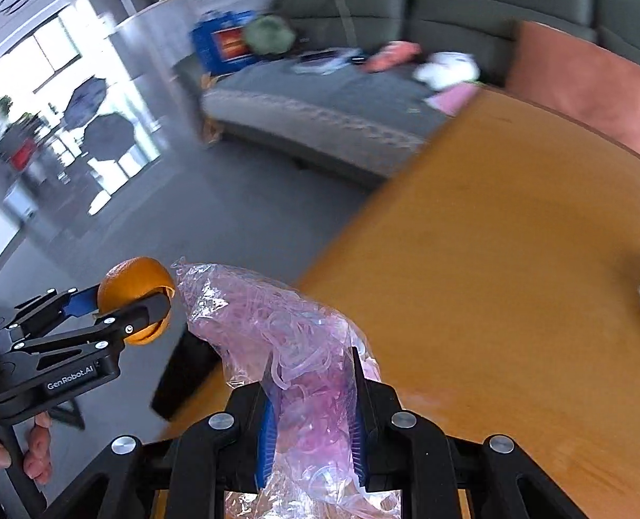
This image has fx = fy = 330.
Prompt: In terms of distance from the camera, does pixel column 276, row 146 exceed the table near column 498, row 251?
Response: yes

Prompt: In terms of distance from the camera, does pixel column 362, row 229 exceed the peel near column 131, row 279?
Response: yes

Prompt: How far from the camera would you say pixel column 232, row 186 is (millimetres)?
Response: around 1525mm

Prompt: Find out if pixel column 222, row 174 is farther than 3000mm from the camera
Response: no

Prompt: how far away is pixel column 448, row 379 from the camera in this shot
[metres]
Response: around 0.208m

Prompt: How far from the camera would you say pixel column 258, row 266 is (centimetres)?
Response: around 119.4cm

